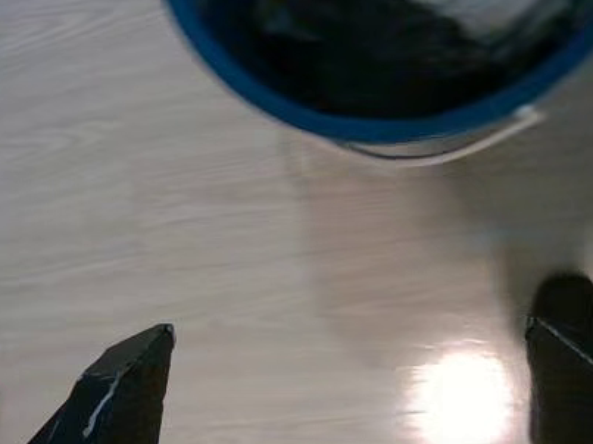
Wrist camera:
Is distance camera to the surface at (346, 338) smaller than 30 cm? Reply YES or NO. NO
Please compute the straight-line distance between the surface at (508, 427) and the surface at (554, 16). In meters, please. approx. 0.413 m
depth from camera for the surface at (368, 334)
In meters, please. approx. 0.637 m
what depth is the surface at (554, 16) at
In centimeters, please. approx. 37.8 cm
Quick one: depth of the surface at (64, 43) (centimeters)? approx. 72.5 cm
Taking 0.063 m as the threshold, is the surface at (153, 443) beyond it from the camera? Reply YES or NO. YES
